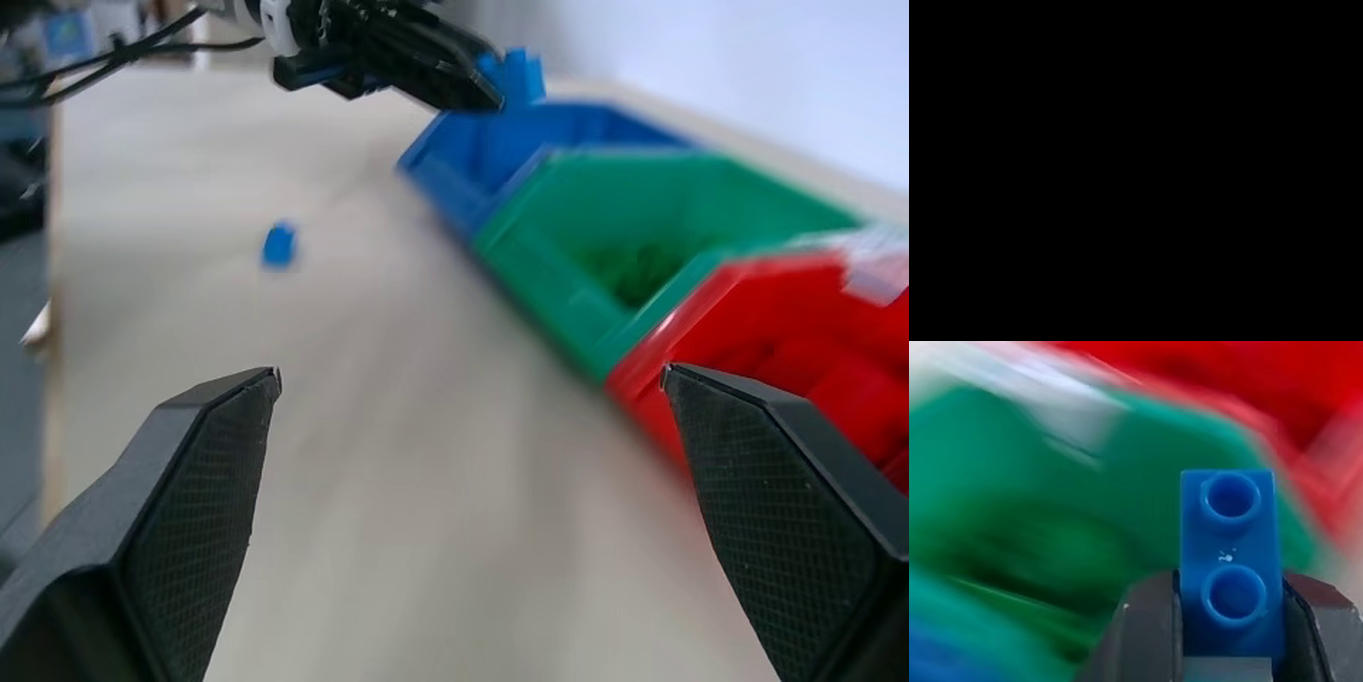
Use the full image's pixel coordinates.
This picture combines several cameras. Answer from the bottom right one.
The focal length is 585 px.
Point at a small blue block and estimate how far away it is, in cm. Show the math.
Pixel: (1228, 564)
Edges: (1181, 565), (1281, 565)
Size in pixels = 1281 − 1181 = 100 px
Physical size ≈ 1.5 cm
Distance from the camera = focal length × physical size / size in pixels = 585 × 1.5 / 100 = 8.8 cm
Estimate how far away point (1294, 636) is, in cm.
7.9
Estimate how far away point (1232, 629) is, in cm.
8.3
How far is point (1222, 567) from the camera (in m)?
0.086
